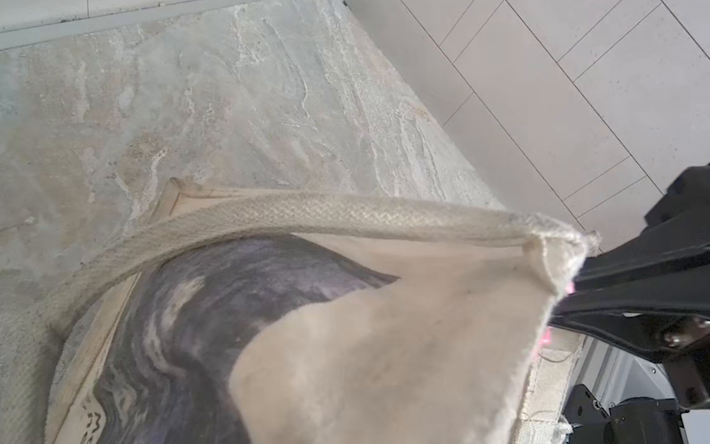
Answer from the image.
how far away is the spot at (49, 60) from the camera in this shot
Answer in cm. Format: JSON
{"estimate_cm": 44.5}
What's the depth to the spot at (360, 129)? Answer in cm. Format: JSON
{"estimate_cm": 63.7}
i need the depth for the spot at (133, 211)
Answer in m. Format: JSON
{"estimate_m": 0.415}
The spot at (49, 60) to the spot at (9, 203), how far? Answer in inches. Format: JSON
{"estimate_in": 6.4}
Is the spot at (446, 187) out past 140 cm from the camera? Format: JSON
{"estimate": false}
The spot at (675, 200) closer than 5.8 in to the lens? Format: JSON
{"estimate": false}
